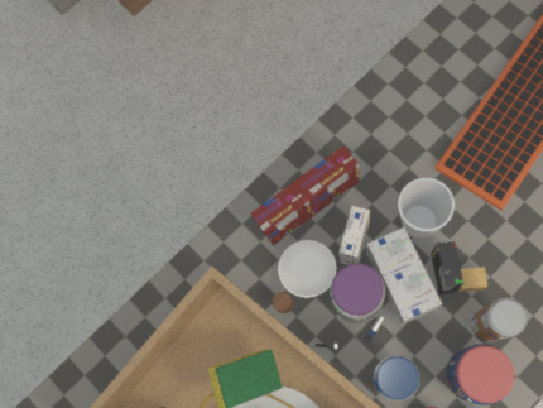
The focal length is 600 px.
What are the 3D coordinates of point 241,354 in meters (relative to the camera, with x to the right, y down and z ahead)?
(-0.047, 0.241, 0.954)

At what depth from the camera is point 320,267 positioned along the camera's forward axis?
38.36 inches

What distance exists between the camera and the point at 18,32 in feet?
6.627

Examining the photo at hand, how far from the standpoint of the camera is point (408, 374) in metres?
0.775

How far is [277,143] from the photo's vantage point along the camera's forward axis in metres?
1.786

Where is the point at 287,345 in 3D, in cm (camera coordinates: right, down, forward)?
(2.6, 22.6, 94.7)

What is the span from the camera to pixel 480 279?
35.57 inches

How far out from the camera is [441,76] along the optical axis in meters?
1.044

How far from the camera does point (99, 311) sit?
1718mm

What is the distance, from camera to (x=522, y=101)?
992mm

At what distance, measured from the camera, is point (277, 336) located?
0.953 metres

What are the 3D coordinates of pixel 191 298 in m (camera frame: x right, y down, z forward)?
(-0.120, 0.145, 0.918)
